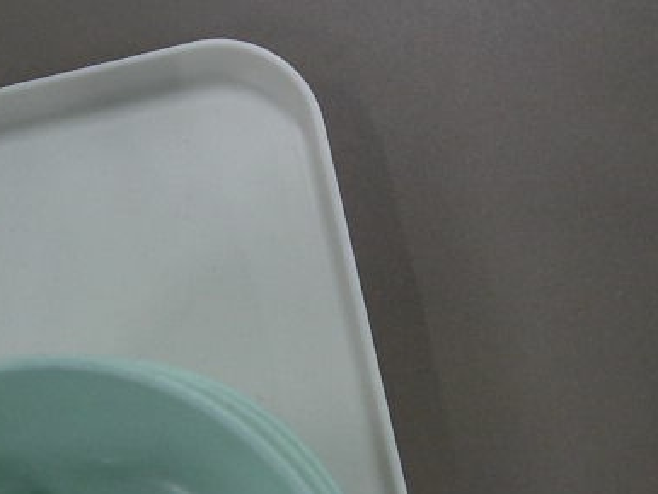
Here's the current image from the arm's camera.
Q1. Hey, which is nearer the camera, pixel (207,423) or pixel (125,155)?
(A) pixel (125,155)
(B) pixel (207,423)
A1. (B)

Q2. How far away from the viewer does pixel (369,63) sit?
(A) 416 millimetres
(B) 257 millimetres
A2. (B)

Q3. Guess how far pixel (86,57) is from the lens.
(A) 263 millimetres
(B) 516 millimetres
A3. (A)

